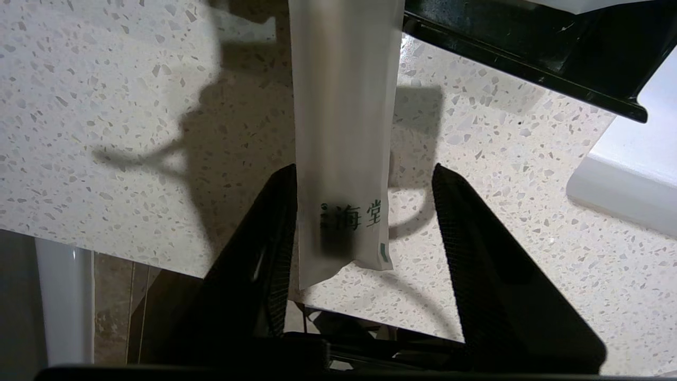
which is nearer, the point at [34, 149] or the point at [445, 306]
point at [34, 149]
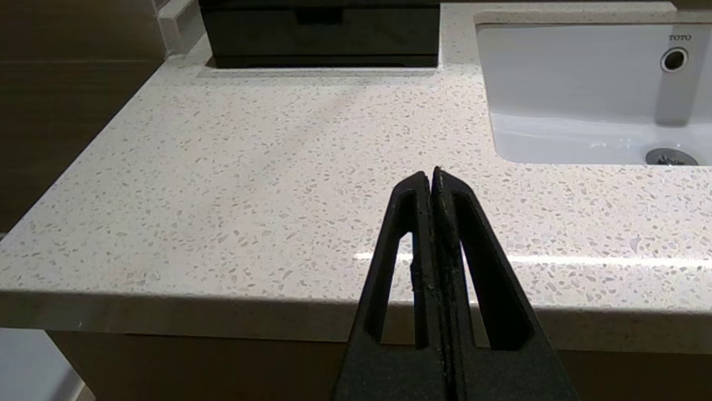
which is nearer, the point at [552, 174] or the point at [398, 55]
point at [552, 174]
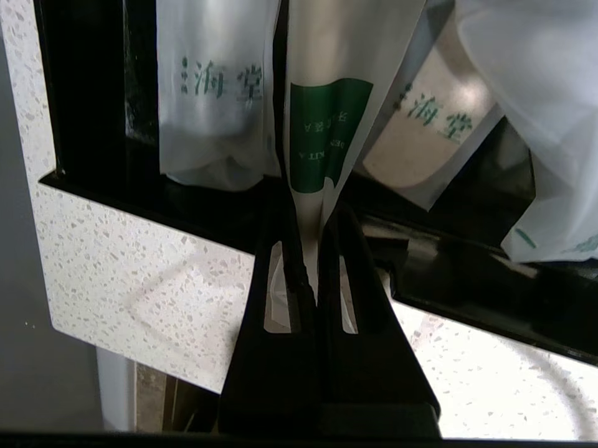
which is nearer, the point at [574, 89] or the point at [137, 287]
point at [574, 89]
